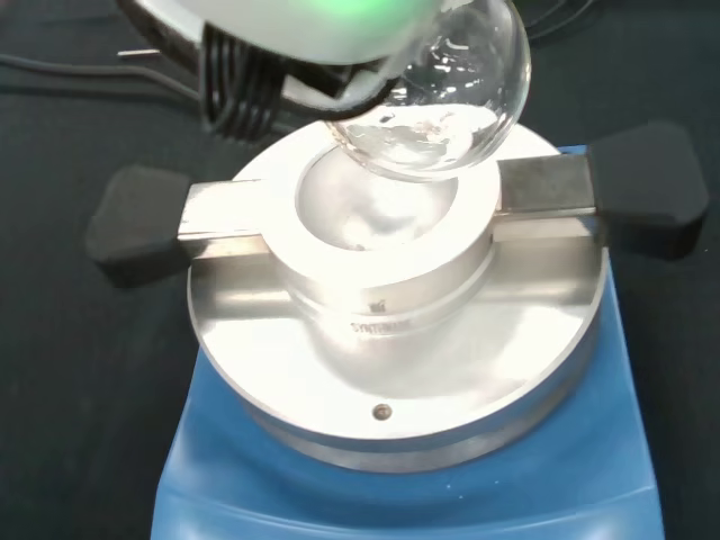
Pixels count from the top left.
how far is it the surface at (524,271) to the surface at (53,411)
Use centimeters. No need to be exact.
21
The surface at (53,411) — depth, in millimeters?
300
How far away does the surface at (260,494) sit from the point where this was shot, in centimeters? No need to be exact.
23
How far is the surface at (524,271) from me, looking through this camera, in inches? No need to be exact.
9
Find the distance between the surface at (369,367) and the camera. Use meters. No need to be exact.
0.21
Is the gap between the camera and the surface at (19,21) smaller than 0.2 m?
no
